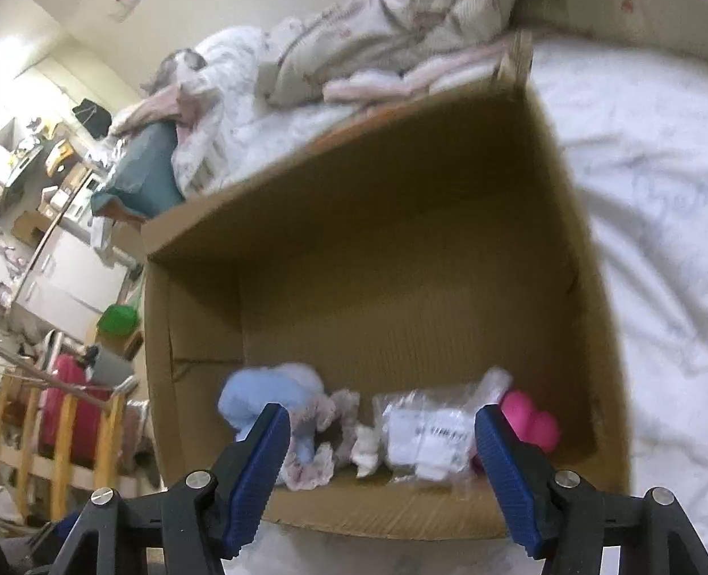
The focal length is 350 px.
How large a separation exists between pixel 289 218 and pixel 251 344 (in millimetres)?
134

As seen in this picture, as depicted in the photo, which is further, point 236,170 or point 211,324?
point 236,170

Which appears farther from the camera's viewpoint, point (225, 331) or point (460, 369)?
point (225, 331)

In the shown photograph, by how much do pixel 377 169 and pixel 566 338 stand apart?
5.84 inches

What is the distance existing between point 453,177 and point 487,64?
416mm

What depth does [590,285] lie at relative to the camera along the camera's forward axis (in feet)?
0.36

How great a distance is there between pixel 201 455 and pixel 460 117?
0.942ft

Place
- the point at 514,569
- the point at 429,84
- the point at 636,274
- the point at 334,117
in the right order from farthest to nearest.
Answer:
the point at 334,117 → the point at 429,84 → the point at 636,274 → the point at 514,569

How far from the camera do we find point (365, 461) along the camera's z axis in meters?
0.19

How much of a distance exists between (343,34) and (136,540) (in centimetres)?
74.0

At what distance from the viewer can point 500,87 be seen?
0.410ft

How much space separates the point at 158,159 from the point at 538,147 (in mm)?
672

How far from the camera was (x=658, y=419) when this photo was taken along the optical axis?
13.5 centimetres

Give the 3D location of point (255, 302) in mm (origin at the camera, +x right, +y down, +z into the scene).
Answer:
(-90, 12, 313)

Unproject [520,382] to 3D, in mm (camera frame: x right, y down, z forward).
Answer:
(101, 56, 189)

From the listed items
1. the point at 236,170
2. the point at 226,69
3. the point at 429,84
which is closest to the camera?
the point at 429,84

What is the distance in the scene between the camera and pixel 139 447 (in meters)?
1.20

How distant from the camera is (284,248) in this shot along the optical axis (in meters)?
0.28

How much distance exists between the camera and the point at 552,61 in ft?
1.21

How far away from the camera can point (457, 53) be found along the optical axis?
480mm

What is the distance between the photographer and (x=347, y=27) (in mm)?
548

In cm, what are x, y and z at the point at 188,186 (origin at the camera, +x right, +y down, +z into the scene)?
(-31.8, -19.9, 60.0)

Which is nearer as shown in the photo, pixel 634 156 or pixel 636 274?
pixel 636 274
